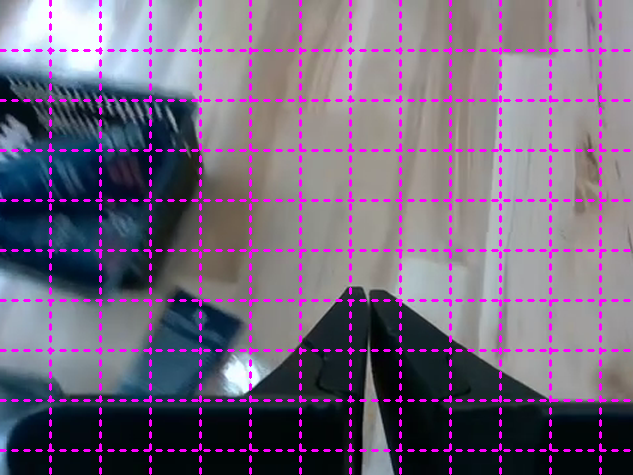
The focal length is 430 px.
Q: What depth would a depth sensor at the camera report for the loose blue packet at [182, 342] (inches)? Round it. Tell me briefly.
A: About 9 inches.
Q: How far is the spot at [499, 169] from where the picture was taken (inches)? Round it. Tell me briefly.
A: Close to 9 inches.
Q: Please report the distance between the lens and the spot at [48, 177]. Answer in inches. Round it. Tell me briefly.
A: Maybe 9 inches.
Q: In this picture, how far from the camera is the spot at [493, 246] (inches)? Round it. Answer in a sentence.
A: I'd say 9 inches.
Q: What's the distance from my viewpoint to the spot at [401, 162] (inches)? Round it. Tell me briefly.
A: 10 inches.
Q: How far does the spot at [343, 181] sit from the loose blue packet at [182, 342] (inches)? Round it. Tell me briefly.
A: ~5 inches
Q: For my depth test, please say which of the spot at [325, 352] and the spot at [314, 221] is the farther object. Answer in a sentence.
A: That would be the spot at [314, 221].
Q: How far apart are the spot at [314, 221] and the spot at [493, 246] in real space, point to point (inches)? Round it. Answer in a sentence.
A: I'd say 4 inches.
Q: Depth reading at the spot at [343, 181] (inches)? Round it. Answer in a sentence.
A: It's about 10 inches away.
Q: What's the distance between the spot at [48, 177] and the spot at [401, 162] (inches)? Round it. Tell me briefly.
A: Approximately 8 inches.
